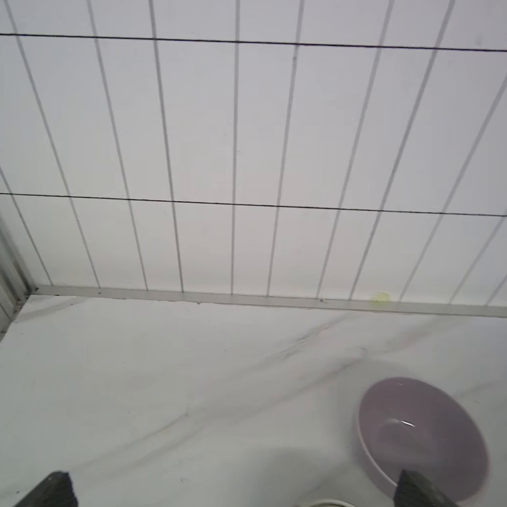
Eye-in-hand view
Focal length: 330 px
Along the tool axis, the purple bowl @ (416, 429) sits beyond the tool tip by 189 mm.
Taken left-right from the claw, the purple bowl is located 196 mm to the right.
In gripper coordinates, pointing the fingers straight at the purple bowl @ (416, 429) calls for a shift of 196 mm to the right and 182 mm down.
